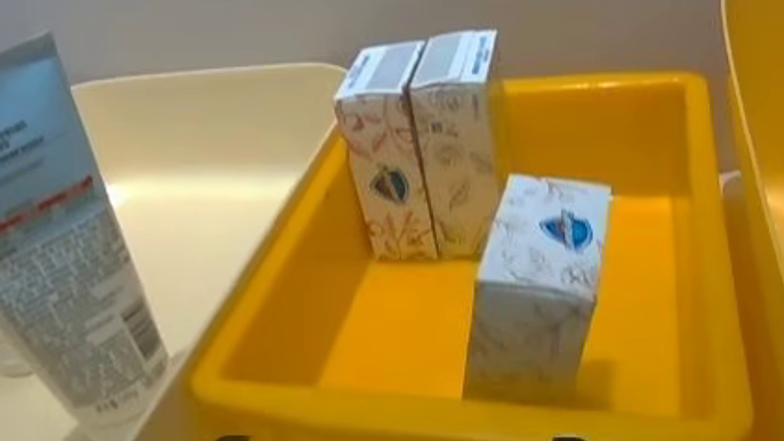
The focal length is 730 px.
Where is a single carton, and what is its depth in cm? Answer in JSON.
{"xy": [537, 287], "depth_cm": 21.2}
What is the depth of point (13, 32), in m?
0.504
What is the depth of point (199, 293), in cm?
42.6
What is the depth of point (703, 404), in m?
0.232
